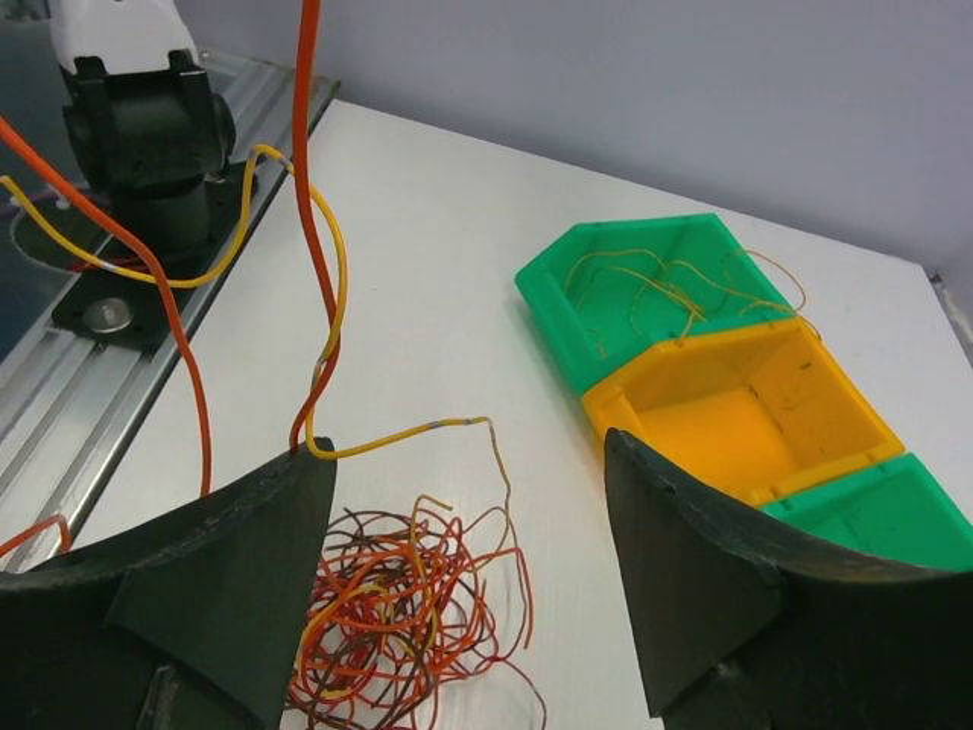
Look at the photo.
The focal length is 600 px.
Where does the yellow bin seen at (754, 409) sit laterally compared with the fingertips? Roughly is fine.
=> 9 inches to the right
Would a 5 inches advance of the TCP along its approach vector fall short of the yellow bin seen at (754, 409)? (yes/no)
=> Yes
